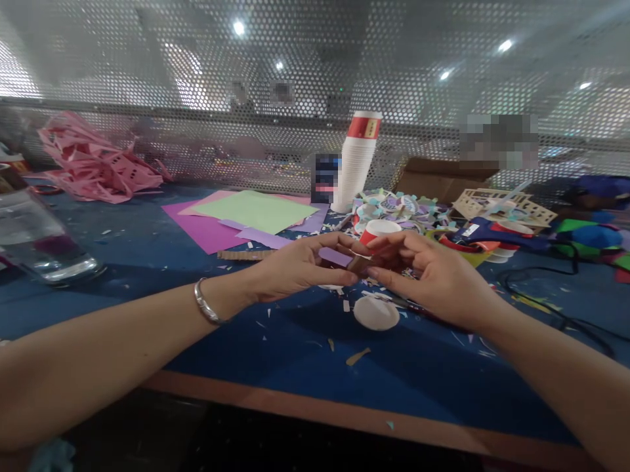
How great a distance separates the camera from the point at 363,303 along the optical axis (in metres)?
0.27

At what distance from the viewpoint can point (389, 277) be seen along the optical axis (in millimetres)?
203

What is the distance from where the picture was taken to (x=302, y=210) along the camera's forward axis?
54.2cm

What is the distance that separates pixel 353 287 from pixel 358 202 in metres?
0.27

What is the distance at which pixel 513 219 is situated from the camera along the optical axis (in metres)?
0.45

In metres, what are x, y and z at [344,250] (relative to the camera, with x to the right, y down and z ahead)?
(0.036, 0.024, 0.253)

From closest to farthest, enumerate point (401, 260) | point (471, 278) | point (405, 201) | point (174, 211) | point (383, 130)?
point (471, 278) < point (401, 260) < point (405, 201) < point (174, 211) < point (383, 130)

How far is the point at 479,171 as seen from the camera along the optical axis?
0.51 meters

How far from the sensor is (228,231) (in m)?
0.42

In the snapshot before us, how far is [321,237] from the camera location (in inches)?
9.18

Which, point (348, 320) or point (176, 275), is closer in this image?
point (348, 320)

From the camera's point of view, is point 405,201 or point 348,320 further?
point 405,201

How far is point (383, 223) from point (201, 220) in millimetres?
390

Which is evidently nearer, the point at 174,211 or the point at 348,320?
the point at 348,320

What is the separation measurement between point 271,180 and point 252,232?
0.42 meters

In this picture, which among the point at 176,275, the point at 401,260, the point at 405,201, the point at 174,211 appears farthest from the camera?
the point at 174,211

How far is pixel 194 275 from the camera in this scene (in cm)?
31.2

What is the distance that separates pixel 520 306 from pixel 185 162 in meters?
1.16

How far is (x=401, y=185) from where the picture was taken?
559 mm

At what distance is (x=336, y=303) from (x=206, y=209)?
43.5 centimetres

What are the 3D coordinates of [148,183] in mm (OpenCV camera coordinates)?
(-480, -202, 586)

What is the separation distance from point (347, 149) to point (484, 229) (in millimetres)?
336

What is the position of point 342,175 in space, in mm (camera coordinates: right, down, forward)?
(66, -191, 487)
